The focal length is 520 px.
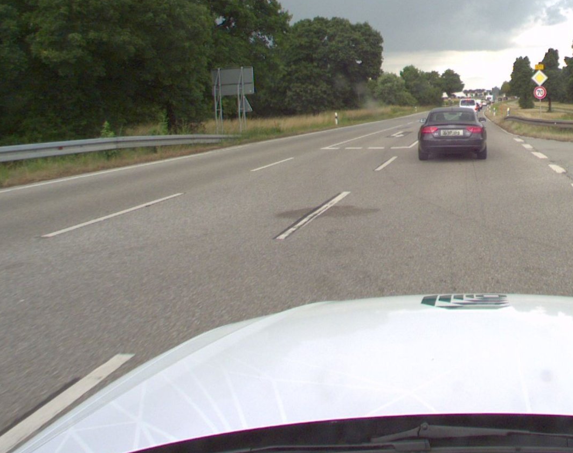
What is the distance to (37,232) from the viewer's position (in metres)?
7.77

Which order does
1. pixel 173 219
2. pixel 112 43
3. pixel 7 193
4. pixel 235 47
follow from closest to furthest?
1. pixel 173 219
2. pixel 7 193
3. pixel 112 43
4. pixel 235 47

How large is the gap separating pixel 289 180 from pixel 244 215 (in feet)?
10.6

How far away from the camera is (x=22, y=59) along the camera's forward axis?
1863 cm

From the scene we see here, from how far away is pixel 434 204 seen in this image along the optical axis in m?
7.71

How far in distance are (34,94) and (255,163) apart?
35.4 feet

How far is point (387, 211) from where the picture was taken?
748 centimetres

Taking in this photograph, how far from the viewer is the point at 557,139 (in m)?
17.7

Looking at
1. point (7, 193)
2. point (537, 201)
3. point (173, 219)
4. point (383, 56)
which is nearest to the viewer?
point (537, 201)

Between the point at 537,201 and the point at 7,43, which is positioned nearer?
the point at 537,201

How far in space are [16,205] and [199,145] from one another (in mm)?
10750

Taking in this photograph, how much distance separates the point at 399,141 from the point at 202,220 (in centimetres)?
1421

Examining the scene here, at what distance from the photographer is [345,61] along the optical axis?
48053 mm

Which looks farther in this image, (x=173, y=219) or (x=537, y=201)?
(x=173, y=219)

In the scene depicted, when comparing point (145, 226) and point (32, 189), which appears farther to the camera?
point (32, 189)

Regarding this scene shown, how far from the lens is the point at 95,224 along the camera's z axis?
8.09 metres

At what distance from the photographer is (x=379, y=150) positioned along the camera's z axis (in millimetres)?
17025

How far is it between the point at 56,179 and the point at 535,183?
1017 centimetres

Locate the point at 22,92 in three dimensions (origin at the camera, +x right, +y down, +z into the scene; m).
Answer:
(-8.72, -4.80, 21.39)

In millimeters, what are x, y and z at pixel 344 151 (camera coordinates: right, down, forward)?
(1833, -2292, 17303)

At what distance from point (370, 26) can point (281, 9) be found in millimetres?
20300

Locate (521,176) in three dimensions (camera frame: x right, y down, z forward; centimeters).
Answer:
(455, -80, 969)

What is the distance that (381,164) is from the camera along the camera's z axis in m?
13.0
